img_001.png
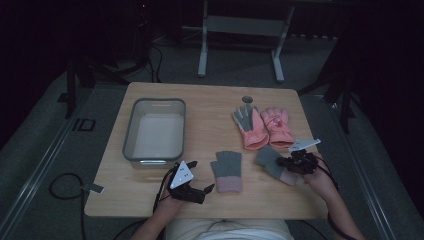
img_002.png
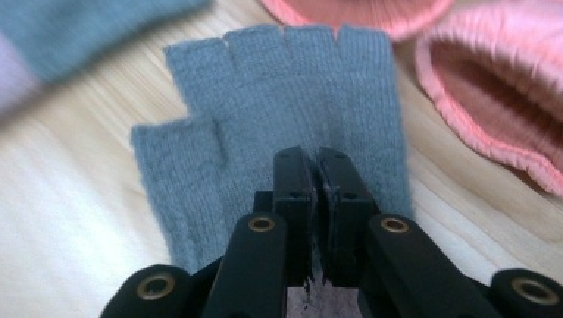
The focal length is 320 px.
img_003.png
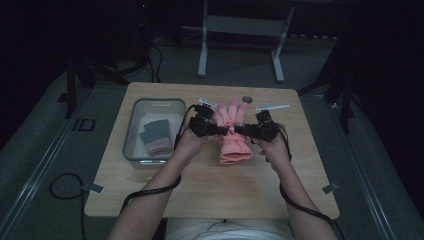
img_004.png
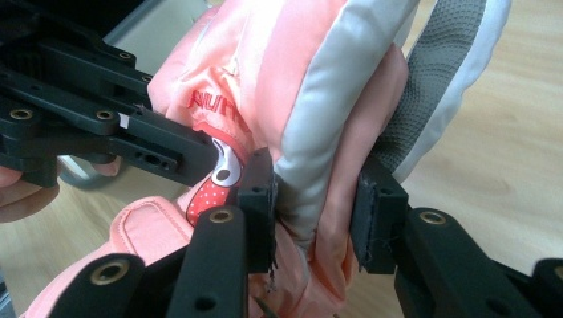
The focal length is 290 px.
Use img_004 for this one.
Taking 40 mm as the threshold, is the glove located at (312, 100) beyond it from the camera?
yes
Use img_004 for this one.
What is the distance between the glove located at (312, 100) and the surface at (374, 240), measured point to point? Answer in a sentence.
Measured in 3D, the distance from the glove located at (312, 100) to the surface at (374, 240) is 41 mm.
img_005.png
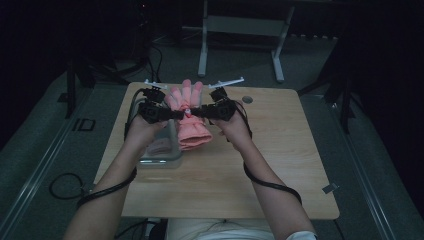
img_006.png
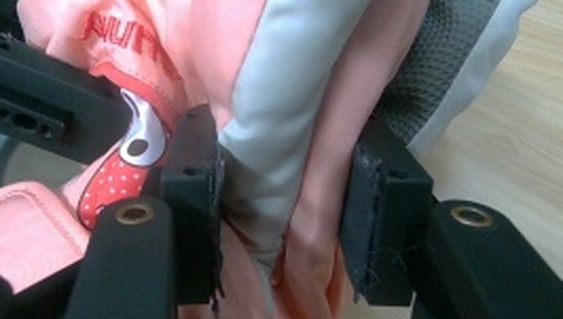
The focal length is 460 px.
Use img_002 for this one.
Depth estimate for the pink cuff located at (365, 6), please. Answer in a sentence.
From the lens, the pink cuff located at (365, 6) is about 151 mm away.
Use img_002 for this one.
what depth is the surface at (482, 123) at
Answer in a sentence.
The estimated depth of the surface at (482, 123) from the camera is 148 mm.
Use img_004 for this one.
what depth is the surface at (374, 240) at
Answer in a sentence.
The picture puts the surface at (374, 240) at a depth of 77 mm.
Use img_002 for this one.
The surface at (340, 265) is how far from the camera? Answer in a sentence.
The distance from the camera to the surface at (340, 265) comes out to 79 mm.
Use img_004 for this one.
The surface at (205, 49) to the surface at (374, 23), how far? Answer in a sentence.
Going straight from the surface at (205, 49) to the surface at (374, 23) covers 60 mm.
